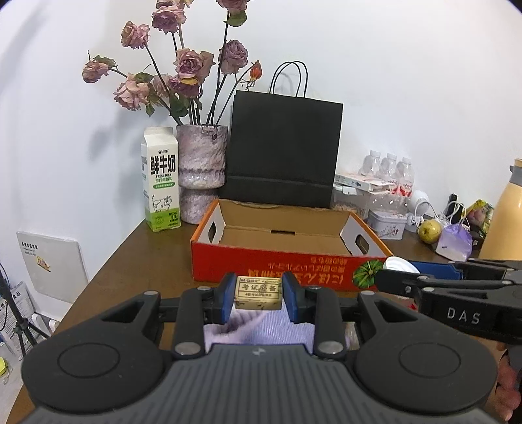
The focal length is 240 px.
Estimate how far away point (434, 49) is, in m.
0.522
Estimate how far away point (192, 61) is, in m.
0.364
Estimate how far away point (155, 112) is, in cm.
58.9
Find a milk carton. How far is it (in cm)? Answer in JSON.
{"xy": [160, 144], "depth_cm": 47.0}
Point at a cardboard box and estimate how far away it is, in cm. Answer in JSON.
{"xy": [323, 246], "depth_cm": 53.7}
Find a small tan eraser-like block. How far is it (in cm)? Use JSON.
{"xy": [258, 293], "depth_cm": 13.4}
